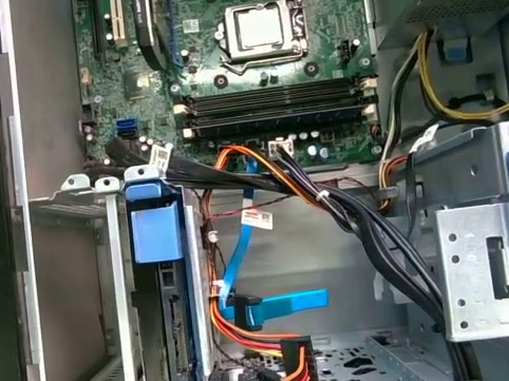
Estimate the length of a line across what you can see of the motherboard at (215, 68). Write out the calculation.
Physical size: about 24.4 cm
Edges: (79, 68), (373, 68)
Size in the image = 373 - 79 = 294 px
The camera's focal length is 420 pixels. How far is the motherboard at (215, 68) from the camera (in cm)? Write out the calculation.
Distance from the camera = focal length * physical size / size in the image = 420 * 24.4 / 294 = 34.9 cm
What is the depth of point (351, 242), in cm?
35.4
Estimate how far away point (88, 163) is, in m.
0.329
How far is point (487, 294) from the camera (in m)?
0.189
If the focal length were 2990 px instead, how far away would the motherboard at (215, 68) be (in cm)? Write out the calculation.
Distance from the camera = focal length * physical size / size in the image = 2990 * 24.4 / 294 = 248.1 cm
